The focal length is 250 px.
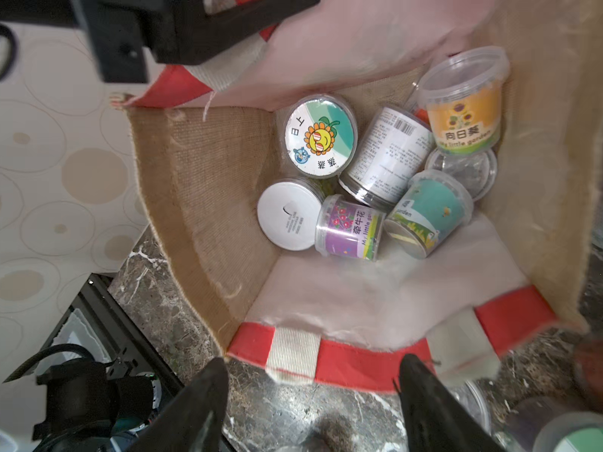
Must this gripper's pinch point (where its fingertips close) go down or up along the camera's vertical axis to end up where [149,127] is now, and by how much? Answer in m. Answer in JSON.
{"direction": "up", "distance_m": 0.104}

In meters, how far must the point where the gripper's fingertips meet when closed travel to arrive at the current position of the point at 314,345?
0.112

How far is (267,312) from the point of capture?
226 mm

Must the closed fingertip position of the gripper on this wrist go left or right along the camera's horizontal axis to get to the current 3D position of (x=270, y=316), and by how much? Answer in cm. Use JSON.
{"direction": "left", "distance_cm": 3.1}

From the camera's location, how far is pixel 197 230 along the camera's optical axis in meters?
0.199

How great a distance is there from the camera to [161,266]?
1.628ft

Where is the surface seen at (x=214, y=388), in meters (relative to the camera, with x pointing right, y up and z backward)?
(-0.029, -0.050, -0.085)

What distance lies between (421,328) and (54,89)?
24.40 inches

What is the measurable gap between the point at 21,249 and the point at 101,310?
6.32 inches

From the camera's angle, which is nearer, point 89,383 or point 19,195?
point 89,383

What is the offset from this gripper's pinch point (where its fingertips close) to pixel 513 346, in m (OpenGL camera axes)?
(0.110, -0.011, -0.037)

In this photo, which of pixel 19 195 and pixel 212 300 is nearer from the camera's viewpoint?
pixel 212 300

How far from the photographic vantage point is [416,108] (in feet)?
0.904

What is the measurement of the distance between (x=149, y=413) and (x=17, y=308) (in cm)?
35.2

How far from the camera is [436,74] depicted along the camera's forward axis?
0.229m

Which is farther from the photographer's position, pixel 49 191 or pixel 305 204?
pixel 49 191

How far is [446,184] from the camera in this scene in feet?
0.768

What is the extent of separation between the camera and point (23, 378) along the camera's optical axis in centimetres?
27.6

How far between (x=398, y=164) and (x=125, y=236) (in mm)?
608

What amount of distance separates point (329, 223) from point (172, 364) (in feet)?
1.125

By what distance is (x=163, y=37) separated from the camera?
97mm

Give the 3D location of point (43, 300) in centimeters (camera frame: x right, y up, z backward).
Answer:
(-50.7, -13.7, -52.2)

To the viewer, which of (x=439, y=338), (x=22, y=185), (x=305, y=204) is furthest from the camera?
(x=22, y=185)

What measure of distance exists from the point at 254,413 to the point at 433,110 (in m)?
0.386

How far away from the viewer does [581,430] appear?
0.527 feet

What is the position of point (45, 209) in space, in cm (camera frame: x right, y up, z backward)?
(-46.0, 2.7, -47.6)

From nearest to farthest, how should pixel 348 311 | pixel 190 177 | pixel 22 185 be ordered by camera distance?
1. pixel 190 177
2. pixel 348 311
3. pixel 22 185
